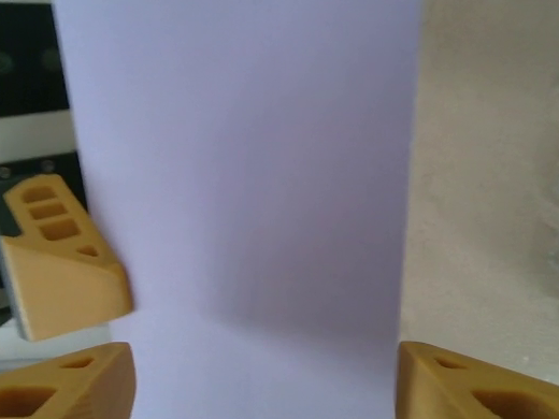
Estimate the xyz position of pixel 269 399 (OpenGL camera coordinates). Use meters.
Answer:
(-0.003, -0.047, -0.106)

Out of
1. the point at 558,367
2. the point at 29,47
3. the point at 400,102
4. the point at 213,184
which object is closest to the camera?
the point at 400,102

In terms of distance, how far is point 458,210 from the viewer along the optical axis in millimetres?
247

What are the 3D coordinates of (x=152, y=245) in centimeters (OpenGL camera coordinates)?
(-3.4, -0.9, -11.0)

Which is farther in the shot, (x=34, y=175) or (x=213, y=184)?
(x=34, y=175)

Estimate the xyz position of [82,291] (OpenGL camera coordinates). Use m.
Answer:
(-0.056, -0.023, -0.117)

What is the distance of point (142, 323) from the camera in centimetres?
12.2

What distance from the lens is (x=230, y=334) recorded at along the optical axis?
0.340 feet

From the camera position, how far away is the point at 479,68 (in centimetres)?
23.8

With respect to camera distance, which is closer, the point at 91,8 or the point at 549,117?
the point at 91,8

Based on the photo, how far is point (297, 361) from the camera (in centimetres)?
9.7

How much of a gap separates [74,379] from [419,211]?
9.58 inches

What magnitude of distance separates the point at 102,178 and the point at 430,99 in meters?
0.22

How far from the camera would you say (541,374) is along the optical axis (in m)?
0.20

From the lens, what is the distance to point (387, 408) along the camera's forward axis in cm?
9.2

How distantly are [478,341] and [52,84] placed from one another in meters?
0.24

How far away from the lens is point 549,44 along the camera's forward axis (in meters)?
0.20

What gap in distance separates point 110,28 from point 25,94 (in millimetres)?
84

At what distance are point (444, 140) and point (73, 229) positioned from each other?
0.708 feet

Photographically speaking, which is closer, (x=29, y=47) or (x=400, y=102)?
(x=400, y=102)

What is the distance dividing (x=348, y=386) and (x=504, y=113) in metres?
0.18

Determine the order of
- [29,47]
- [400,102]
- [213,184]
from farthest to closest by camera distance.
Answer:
[29,47], [213,184], [400,102]

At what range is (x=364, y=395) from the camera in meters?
0.09
